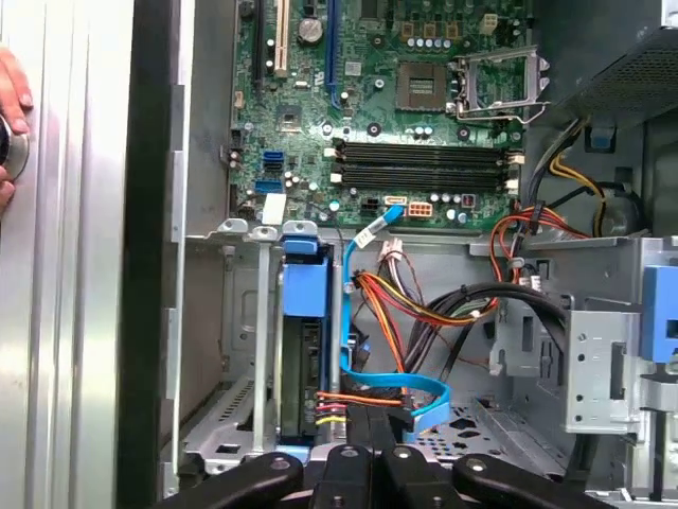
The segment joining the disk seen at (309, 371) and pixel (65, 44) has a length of 37 cm.
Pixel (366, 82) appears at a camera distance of 35 cm.
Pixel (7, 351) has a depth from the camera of 37 cm.
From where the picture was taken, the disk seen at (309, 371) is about 22 cm away.
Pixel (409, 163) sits 34 cm from the camera.
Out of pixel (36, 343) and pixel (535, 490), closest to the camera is pixel (535, 490).
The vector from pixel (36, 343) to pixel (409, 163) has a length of 37 cm.
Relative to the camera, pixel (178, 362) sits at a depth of 20 cm.
